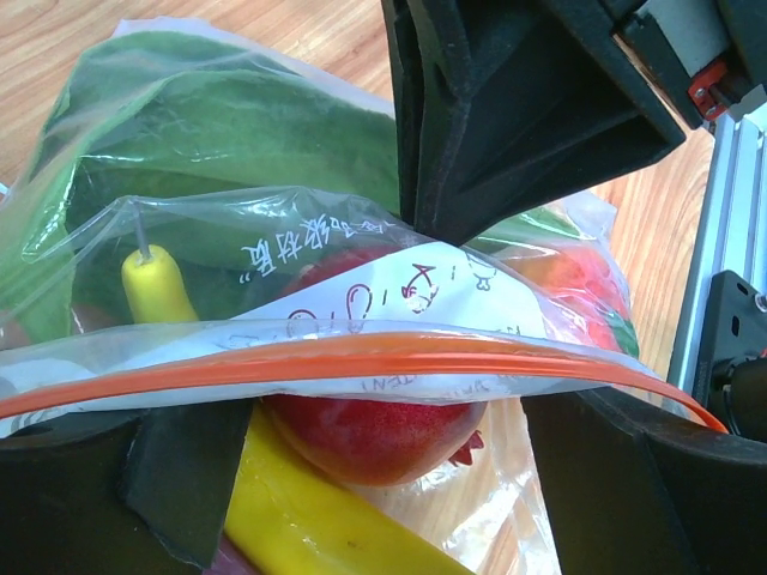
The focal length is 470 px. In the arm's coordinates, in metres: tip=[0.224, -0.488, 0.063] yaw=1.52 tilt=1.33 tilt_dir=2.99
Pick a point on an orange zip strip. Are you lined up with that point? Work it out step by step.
Orange zip strip: at (360, 353)
Where the gripper would land if it went straight down: (388, 349)
Gap right in the picture: about -0.030 m
Gap up in the picture: about -0.024 m
Picture right, in the arm's axes = (cos(yaw), sin(yaw)) = (cos(1.52), sin(1.52)) = (0.051, 0.999)
Picture up, in the arm's axes = (-sin(yaw), cos(yaw)) = (-0.999, 0.051)
Move = gap right * picture right + gap up * picture up = -0.030 * (0.051, 0.999) + (-0.024) * (-0.999, 0.051) = (0.022, -0.031) m
Goal = tip + move = (0.224, -0.488) + (0.022, -0.031) = (0.246, -0.519) m
Length of the move = sqrt(0.022^2 + (-0.031)^2) = 0.038 m
Lined up (within 0.02 m)? 0.038 >= 0.02, so no
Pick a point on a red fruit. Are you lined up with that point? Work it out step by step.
Red fruit: at (360, 437)
Where the gripper would land if it went straight down: (388, 349)
Gap right in the picture: about -0.015 m
Gap up in the picture: about -0.031 m
Picture right, in the arm's axes = (cos(yaw), sin(yaw)) = (cos(1.52), sin(1.52)) = (0.051, 0.999)
Picture up, in the arm's axes = (-sin(yaw), cos(yaw)) = (-0.999, 0.051)
Move = gap right * picture right + gap up * picture up = -0.015 * (0.051, 0.999) + (-0.031) * (-0.999, 0.051) = (0.030, -0.017) m
Goal = tip + move = (0.224, -0.488) + (0.030, -0.017) = (0.254, -0.505) m
Length of the move = sqrt(0.030^2 + (-0.017)^2) = 0.034 m
Lined up (within 0.02 m)? 0.034 >= 0.02, so no
